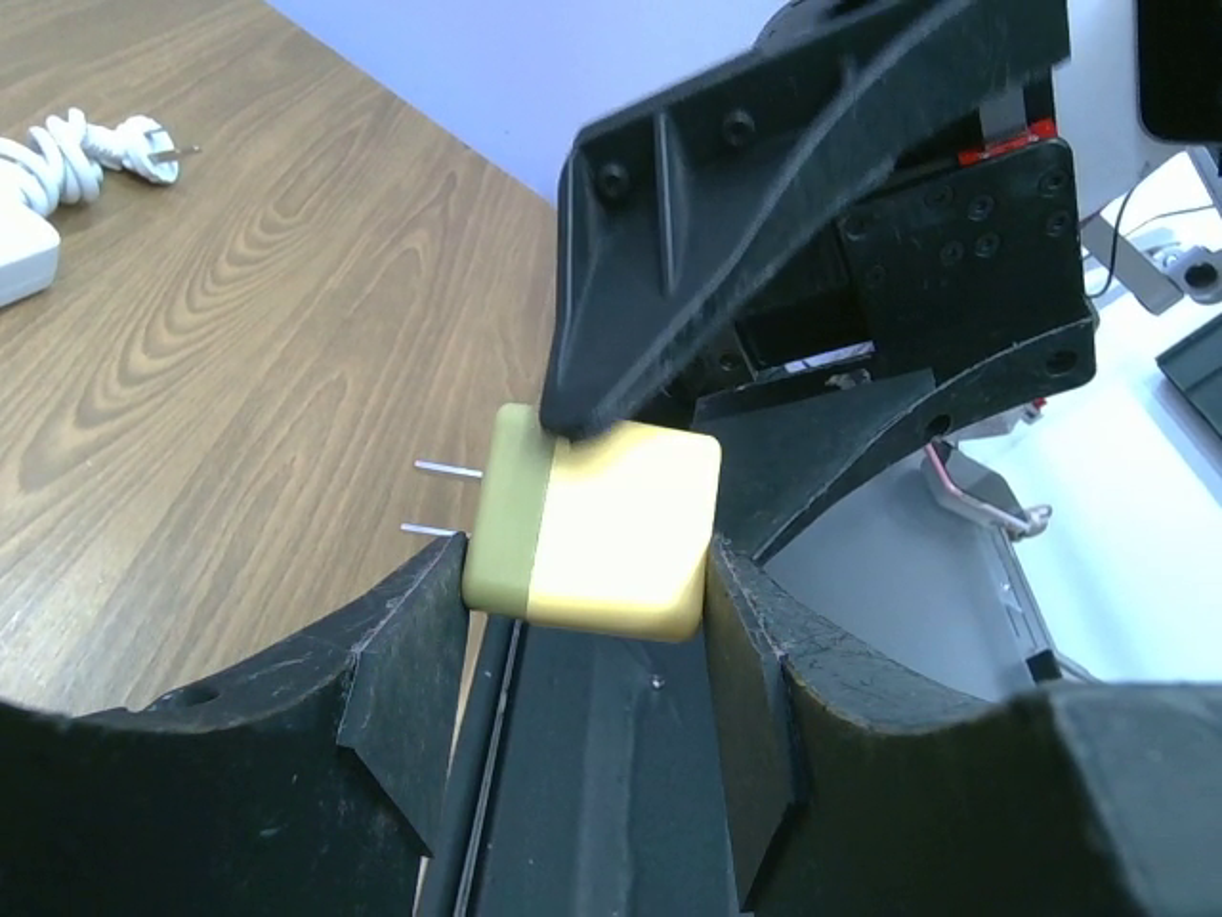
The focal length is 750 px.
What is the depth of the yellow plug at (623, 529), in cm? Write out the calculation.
Actual span ~ 4.3 cm
Endpoints: (480, 506), (708, 543)
Span in the image = sqrt((708 - 480)**2 + (543 - 506)**2) = 231 px
Depth = focal length * actual span / span in the image = 750 * 4.3 / 231 = 14.0 cm
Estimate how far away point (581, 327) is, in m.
0.14
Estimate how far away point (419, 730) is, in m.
0.10
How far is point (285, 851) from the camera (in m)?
0.06
